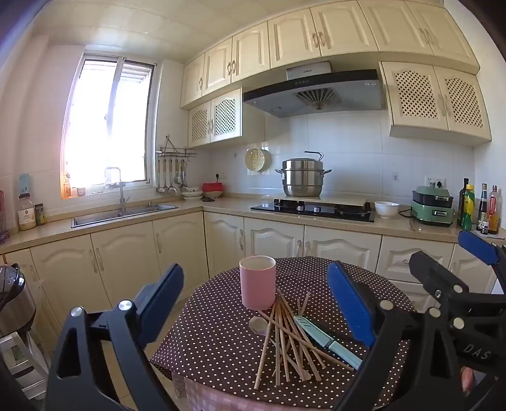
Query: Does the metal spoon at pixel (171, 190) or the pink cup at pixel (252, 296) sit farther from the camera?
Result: The metal spoon, I'd say.
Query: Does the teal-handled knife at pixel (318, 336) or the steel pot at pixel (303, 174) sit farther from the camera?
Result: The steel pot, I'd say.
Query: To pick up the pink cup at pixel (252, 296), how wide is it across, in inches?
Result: roughly 3.1 in
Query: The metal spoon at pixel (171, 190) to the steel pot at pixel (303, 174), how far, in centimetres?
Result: Looks like 128.7 cm.
